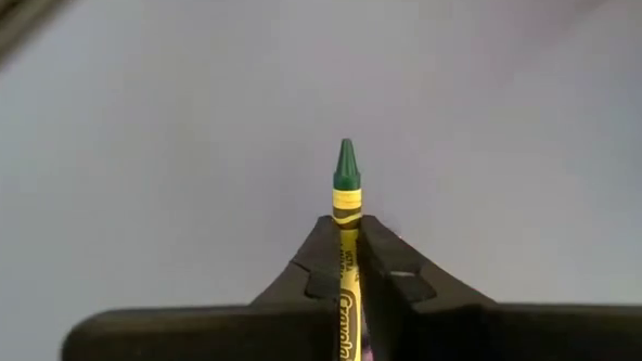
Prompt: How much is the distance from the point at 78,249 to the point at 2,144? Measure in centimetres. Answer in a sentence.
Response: The Euclidean distance from the point at 78,249 to the point at 2,144 measures 5 cm.

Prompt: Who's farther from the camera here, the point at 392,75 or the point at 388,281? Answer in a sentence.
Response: For the point at 392,75 versus the point at 388,281, the deeper object is the point at 392,75.

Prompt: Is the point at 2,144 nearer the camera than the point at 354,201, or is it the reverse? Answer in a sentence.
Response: Of the point at 2,144 and the point at 354,201, the lower depth value goes to the point at 354,201.

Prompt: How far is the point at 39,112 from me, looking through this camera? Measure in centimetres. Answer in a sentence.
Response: Measured from the camera, the point at 39,112 is 14 cm away.

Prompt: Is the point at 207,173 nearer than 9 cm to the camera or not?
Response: No.

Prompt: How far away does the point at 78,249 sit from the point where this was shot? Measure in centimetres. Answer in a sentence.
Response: The point at 78,249 lies at roughly 14 cm from the camera.

